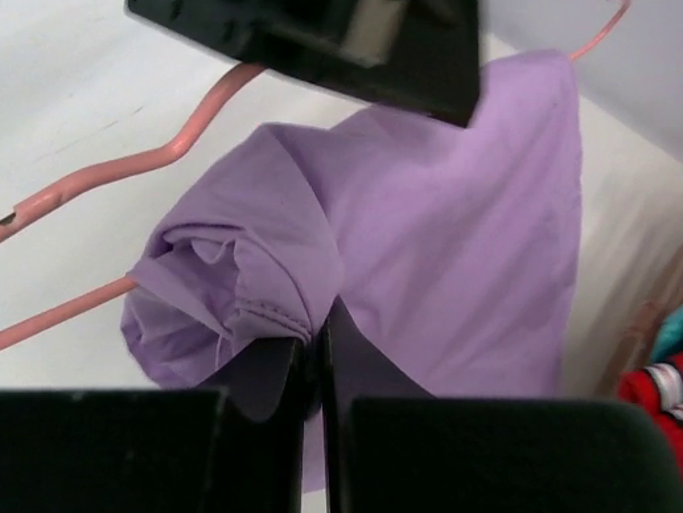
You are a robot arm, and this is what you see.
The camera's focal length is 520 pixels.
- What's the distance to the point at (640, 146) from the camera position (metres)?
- It's 0.583 m away.
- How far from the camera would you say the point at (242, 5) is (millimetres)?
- Close to 84 mm.
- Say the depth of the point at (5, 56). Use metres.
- Approximately 0.415 m.
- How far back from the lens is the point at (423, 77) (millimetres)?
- Maybe 127 mm.
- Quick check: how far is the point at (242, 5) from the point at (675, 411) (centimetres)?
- ~27.9 cm
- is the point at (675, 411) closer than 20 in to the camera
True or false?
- true
